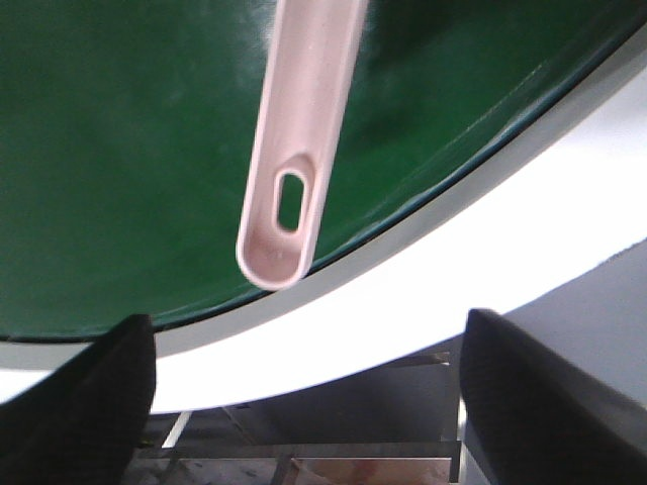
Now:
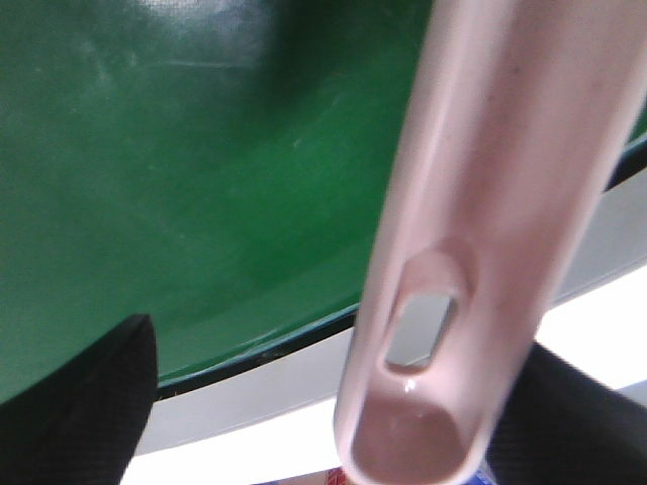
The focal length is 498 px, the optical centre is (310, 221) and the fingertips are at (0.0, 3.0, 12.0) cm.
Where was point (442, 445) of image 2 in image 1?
[291, 265]
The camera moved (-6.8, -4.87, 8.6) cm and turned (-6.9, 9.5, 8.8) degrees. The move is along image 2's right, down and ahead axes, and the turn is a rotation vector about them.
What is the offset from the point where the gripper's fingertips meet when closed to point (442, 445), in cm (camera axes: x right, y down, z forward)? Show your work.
Match in image 1: (291, 265)
Lens distortion: small
With the camera's turn undone = (291, 265) rotated by (6.9, -9.5, -8.8) degrees = (210, 214)
Parallax in x = 210 - 442 = -232 px
Pixels from centre = 210 - 310 = -100 px
Depth = (focal length · move right - pixels from centre · move ahead) / parallax = (498 · (-6.8) - (-100) · 8.6) / (-232) = (-3386.4 - (-860)) / (-232) = -2526.4 / (-232) = 10.9 cm
Right of the camera = (x - centre x) · depth / focal length = (442 - 310) · 10.9 / 498 = 2.9 cm
Down from the camera = (y - centre y) · depth / focal length = (445 - 221) · 10.9 / 498 = 4.9 cm
From the fingertips = (right, down, depth) - fingertips = (2.9, 4.9, 10.9) - (0.0, 3.0, 12.0) = (2.9, 1.9, -1.1) cm
Between the fingers? maybe
